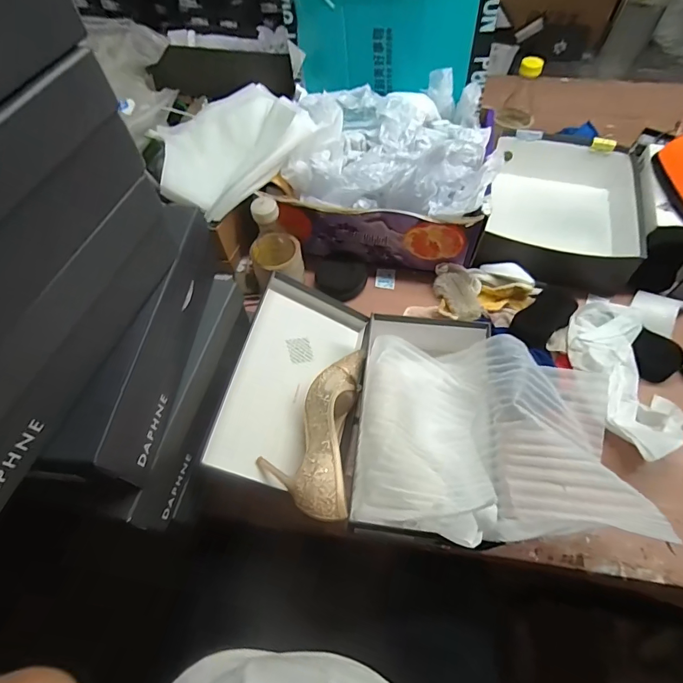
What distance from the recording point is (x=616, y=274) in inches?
27.62

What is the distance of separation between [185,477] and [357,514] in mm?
209

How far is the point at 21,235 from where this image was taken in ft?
0.874

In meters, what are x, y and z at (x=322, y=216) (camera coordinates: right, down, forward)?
(-0.033, -0.216, 0.708)

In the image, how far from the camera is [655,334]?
656 millimetres

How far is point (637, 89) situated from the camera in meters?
0.990

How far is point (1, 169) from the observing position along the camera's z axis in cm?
24.0

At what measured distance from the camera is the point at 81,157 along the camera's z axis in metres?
0.296

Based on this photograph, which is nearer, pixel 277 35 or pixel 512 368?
pixel 512 368

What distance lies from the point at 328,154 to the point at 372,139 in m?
0.101

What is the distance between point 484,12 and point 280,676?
3.078 ft

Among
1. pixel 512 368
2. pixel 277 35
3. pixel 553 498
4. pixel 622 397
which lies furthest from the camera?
pixel 277 35

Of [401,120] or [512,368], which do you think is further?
[401,120]

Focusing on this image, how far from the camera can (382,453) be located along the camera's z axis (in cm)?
50.9

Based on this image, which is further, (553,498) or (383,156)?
(383,156)

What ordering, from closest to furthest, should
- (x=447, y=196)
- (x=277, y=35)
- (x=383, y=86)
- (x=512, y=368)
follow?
1. (x=512, y=368)
2. (x=447, y=196)
3. (x=383, y=86)
4. (x=277, y=35)

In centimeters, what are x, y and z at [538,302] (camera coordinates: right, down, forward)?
(32.7, -6.5, 68.2)

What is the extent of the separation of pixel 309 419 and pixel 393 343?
0.172m

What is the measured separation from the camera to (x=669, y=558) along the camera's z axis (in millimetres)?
515

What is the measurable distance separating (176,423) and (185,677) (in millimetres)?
277

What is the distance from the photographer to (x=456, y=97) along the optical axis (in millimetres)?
753

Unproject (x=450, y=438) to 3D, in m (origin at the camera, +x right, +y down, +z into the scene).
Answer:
(0.153, 0.136, 0.575)

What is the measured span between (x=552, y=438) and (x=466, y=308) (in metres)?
0.273
